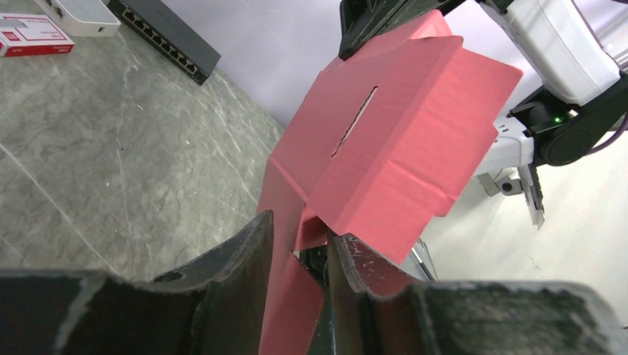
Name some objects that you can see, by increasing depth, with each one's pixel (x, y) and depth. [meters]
red and white box: [21, 35], 0.293 m
black network switch: [152, 20], 0.470 m

